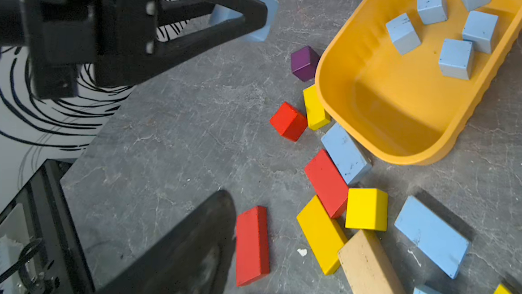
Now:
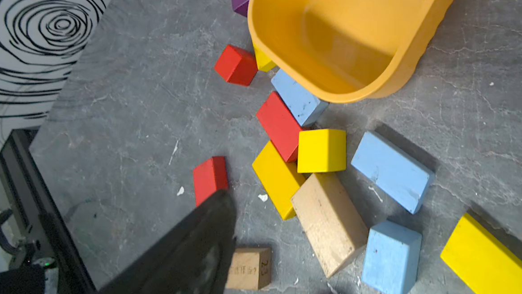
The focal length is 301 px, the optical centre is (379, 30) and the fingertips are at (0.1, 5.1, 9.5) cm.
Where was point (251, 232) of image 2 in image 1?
[287, 286]
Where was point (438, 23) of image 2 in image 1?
[476, 105]
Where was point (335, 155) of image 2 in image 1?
[380, 215]
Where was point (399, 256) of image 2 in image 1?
out of view
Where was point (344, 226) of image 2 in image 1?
[390, 284]
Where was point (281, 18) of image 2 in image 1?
[337, 84]
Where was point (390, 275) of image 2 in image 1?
out of view
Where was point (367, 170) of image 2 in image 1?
[410, 232]
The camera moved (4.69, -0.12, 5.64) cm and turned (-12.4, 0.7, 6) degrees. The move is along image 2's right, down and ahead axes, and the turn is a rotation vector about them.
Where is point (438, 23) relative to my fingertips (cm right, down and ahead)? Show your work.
Match in image 1: (476, 105)
Lens distortion: small
With the camera's turn undone = (476, 105) rotated by (12.4, -0.7, -6) degrees = (473, 28)
Parallax in x = 473 - 438 = 35 px
Pixels from centre = 473 - 379 = 94 px
Depth = (focal length · move right - pixels from centre · move ahead) / parallax = (301 · 4.69 - 94 · 5.64) / 35 = (1411.69 - 530.16) / 35 = 881.53 / 35 = 25.2 cm
Right of the camera = (x - centre x) · depth / focal length = (438 - 379) · 25.2 / 301 = 4.9 cm
Down from the camera = (y - centre y) · depth / focal length = (23 - 30) · 25.2 / 301 = -0.6 cm
Offset = (right, down, depth) - fingertips = (4.9, -0.6, 25.2) - (0.1, 5.1, 9.5) = (4.8, -5.7, 15.7) cm
Between the fingers? no
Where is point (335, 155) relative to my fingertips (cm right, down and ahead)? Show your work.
Match in image 1: (380, 215)
Lens distortion: small
With the camera's turn undone = (380, 215) rotated by (12.4, -0.7, -6) degrees = (391, 134)
Parallax in x = 391 - 335 = 56 px
Pixels from centre = 391 - 379 = 12 px
Depth = (focal length · move right - pixels from centre · move ahead) / parallax = (301 · 4.69 - 12 · 5.64) / 56 = (1411.69 - 67.68) / 56 = 1344.01 / 56 = 24.0 cm
Right of the camera ≈ -3.5 cm
Down from the camera ≈ 9.3 cm
Offset = (right, down, depth) - fingertips = (-3.5, 9.3, 24.0) - (0.1, 5.1, 9.5) = (-3.6, 4.2, 14.5) cm
Between the fingers? no
